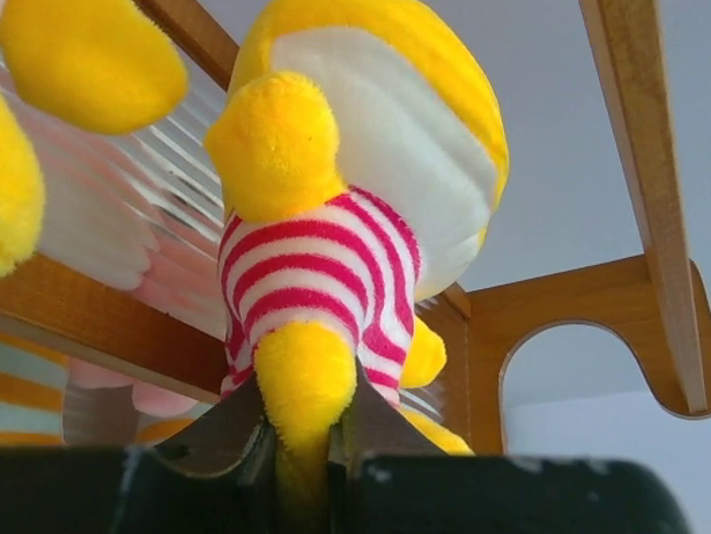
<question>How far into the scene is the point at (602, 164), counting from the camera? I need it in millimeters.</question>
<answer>425mm</answer>
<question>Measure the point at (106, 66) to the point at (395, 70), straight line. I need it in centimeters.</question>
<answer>7.2cm</answer>
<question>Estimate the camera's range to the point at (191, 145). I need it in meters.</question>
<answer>0.196m</answer>
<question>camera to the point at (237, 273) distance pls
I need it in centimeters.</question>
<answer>12.1cm</answer>
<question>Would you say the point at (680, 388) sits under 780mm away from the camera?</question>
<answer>Yes</answer>
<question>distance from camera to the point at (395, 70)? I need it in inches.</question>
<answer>5.7in</answer>
